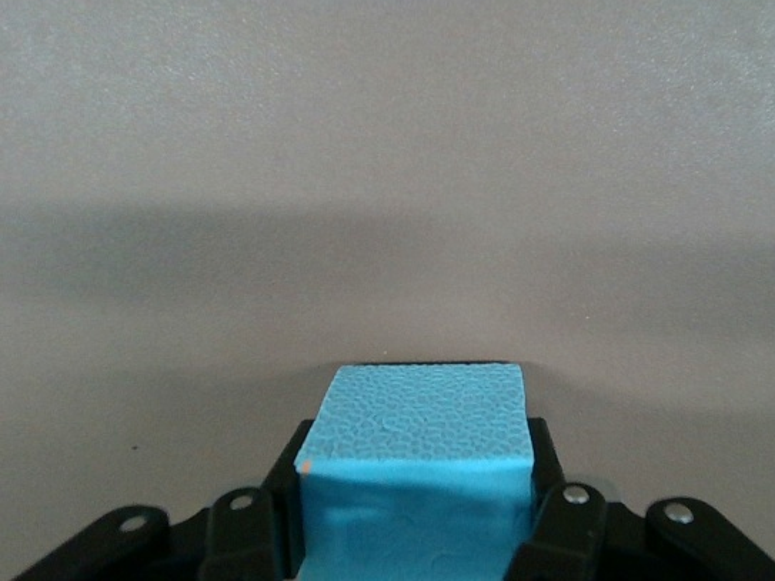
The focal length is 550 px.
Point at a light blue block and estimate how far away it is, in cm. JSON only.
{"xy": [414, 463], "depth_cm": 12.2}
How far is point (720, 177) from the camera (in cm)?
17.6
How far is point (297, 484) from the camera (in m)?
0.125
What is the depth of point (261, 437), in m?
0.191
